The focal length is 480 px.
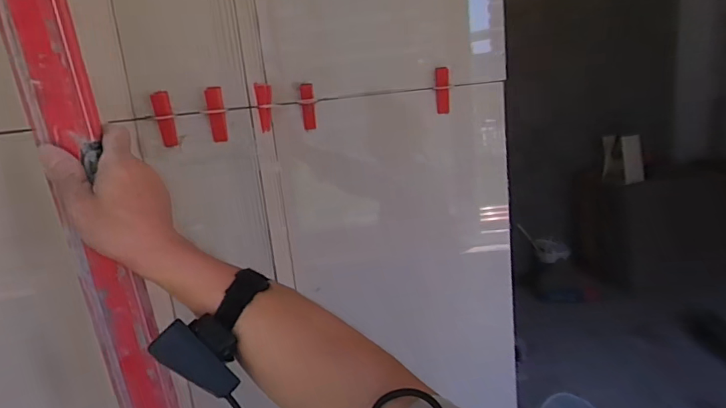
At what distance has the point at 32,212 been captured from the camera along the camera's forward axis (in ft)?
1.476

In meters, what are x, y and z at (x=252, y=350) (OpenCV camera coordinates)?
(-0.088, 0.116, 0.379)

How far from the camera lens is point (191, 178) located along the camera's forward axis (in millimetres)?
690

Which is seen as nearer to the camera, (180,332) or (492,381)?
(180,332)

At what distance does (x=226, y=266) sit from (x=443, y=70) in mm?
523

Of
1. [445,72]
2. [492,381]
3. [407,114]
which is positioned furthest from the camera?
[407,114]

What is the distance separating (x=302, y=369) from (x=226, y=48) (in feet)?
1.515

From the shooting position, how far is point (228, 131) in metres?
0.678

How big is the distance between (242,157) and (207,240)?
0.135 metres

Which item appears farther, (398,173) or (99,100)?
(398,173)

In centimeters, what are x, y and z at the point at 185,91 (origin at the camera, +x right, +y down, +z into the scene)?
(-24.7, -15.6, 66.5)

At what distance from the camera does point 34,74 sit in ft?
1.273

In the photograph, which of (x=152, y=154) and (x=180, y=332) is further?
(x=152, y=154)

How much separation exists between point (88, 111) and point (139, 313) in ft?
0.614

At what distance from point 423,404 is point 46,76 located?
0.388m

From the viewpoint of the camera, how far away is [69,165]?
39.9cm

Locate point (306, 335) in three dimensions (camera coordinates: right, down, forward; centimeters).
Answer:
(-4.4, 10.2, 37.4)

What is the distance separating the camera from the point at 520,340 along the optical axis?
2.548 m

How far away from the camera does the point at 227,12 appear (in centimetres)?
64.0

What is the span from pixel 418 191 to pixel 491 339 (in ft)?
2.887

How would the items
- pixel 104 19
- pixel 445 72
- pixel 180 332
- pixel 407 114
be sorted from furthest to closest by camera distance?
pixel 407 114, pixel 445 72, pixel 104 19, pixel 180 332

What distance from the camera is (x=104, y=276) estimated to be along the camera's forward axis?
0.438 metres

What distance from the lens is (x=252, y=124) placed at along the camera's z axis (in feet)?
2.227
